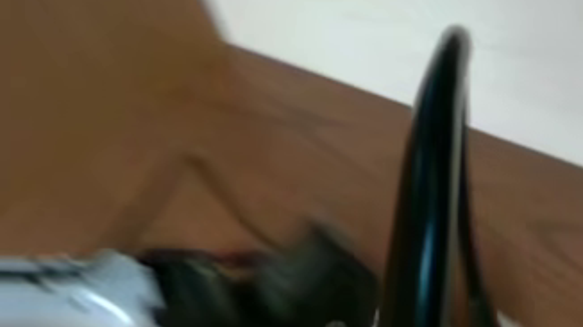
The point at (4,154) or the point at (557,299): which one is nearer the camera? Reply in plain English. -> The point at (557,299).
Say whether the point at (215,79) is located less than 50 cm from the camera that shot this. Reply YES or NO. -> NO
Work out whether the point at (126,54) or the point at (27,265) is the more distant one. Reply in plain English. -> I think the point at (126,54).
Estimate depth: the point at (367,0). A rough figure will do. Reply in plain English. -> Looks like 75 cm.
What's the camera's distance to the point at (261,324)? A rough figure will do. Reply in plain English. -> The point at (261,324) sits about 37 cm away.
